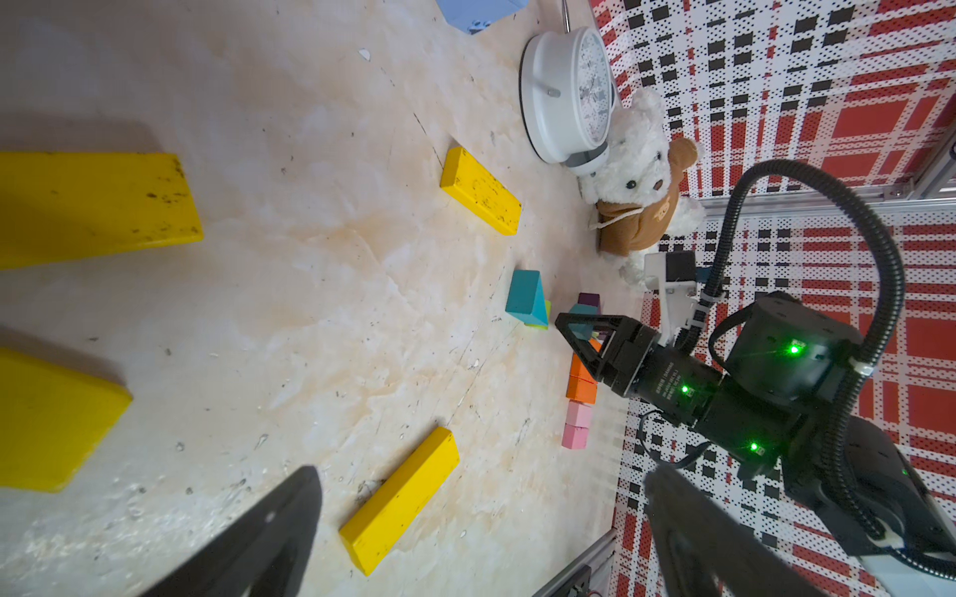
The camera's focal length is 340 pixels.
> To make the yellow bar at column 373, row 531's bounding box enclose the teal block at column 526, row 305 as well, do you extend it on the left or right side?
Right
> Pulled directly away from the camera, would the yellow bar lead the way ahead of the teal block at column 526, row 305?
No
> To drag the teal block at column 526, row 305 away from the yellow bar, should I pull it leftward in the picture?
No
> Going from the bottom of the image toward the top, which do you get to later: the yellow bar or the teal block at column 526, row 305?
The teal block
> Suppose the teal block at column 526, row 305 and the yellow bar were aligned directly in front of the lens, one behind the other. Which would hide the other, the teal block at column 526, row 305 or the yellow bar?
The yellow bar
